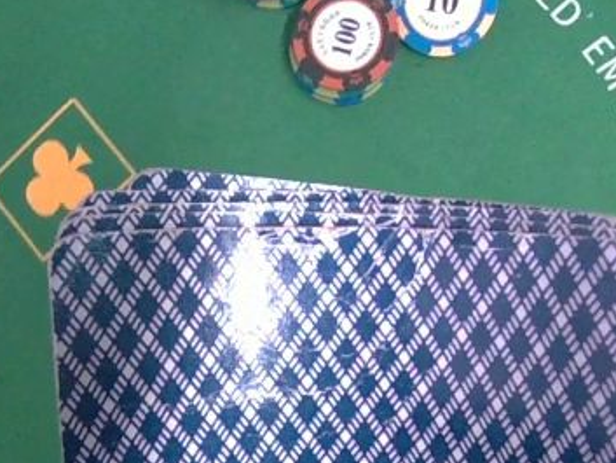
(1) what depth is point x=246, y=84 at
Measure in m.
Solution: 0.278
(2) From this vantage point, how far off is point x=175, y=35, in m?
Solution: 0.283
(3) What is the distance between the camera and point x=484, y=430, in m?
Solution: 0.063
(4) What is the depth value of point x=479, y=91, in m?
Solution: 0.262
